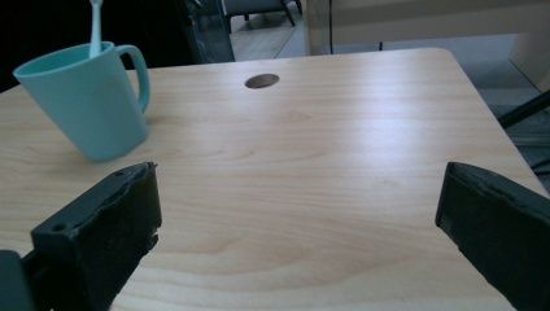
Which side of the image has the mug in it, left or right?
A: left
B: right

A: left

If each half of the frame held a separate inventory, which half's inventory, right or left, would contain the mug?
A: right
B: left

B: left

